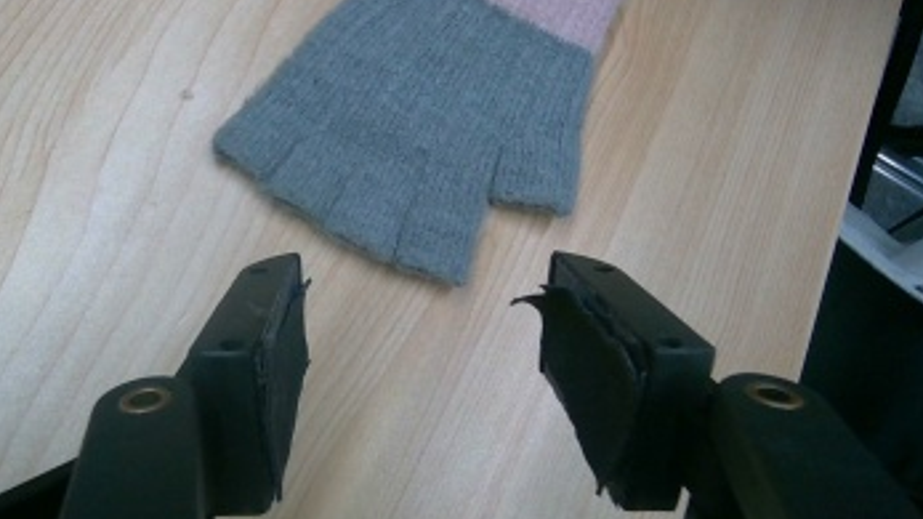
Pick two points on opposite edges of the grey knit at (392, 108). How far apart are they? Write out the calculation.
True span ~ 11.1 cm
Edges: (292, 57), (573, 201)
Span in pixels = sqrt((573 - 292)**2 + (201 - 57)**2) = 316 px
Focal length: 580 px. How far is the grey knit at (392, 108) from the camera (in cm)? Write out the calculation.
Distance from the camera = focal length * true span / span in pixels = 580 * 11.1 / 316 = 20.4 cm
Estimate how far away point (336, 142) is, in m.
0.195
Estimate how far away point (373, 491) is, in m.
0.169
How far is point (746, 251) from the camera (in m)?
0.213
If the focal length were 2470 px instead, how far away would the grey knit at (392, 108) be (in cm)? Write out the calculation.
Distance from the camera = focal length * true span / span in pixels = 2470 * 11.1 / 316 = 86.8 cm
